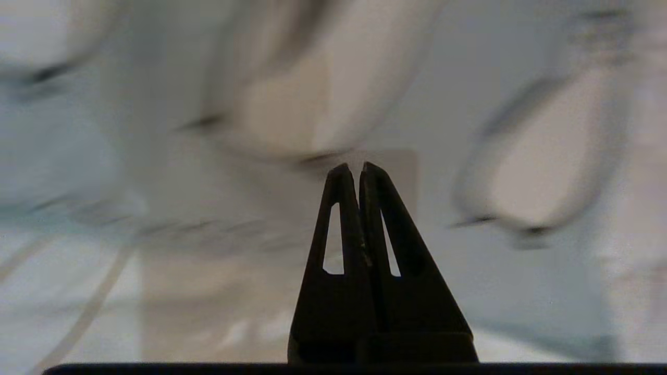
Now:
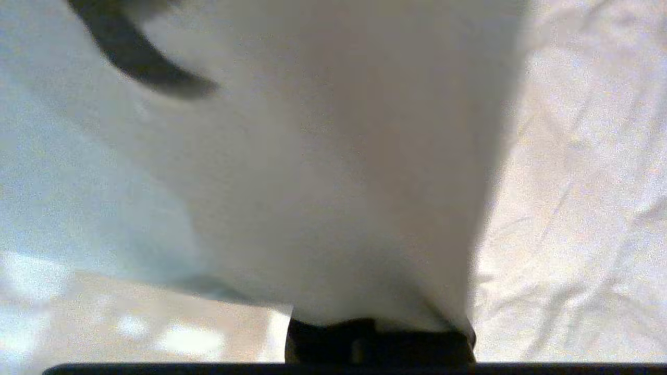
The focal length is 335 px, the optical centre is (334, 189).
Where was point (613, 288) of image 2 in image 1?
out of view
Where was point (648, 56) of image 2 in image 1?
out of view
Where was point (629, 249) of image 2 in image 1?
out of view
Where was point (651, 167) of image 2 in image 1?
out of view
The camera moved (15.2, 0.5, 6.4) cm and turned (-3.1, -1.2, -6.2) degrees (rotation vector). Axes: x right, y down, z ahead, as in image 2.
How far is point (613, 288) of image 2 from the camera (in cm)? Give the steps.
Same point in image 1: out of view, so can't triangulate
Estimated depth ~ 27.9 cm
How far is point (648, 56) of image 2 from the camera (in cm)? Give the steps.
Same point in image 1: out of view, so can't triangulate
Estimated depth ~ 34.1 cm
